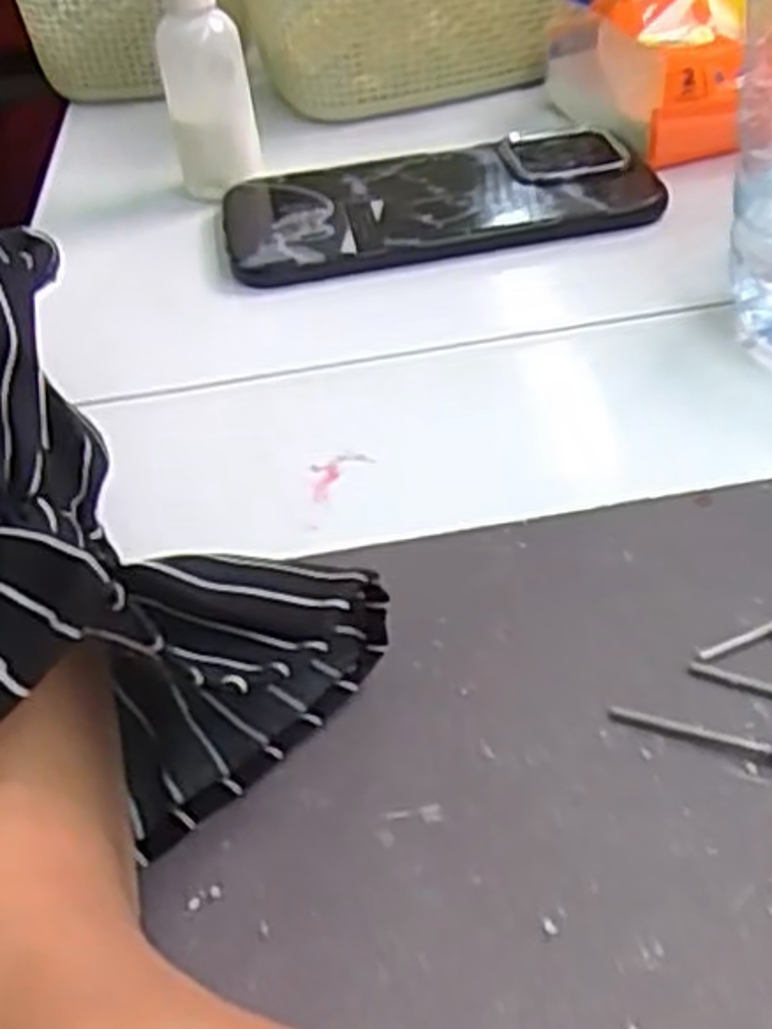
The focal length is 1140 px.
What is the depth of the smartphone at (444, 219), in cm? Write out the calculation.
Edge pixels: (223, 244), (655, 171)
Actual size across the line of sight: about 18.0 cm
Apparent size = sqrt((655 - 223)^2 + (244 - 171)^2) = 438 px
Depth = focal length * actual size / apparent size = 1140 * 18.0 / 438 = 46.8 cm
